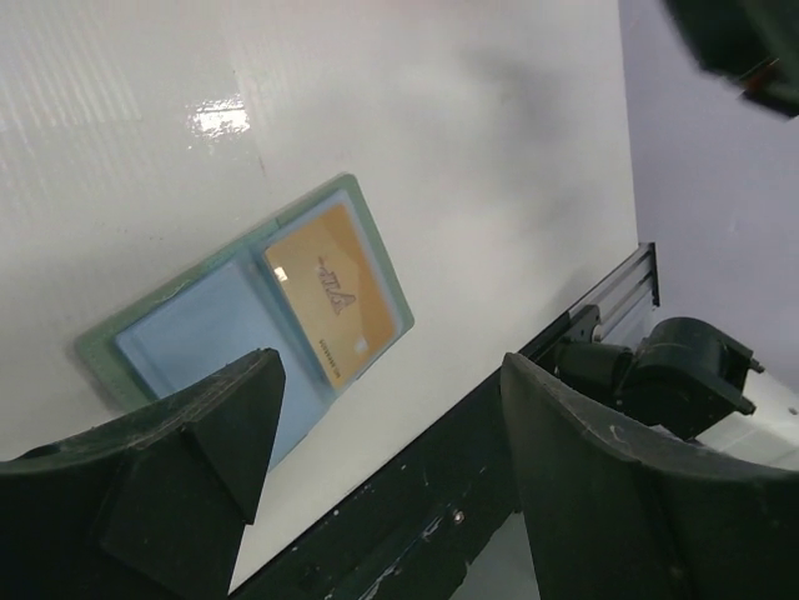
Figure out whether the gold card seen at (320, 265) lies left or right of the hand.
left
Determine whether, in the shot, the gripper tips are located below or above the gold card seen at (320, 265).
below
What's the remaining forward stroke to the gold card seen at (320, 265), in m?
0.093
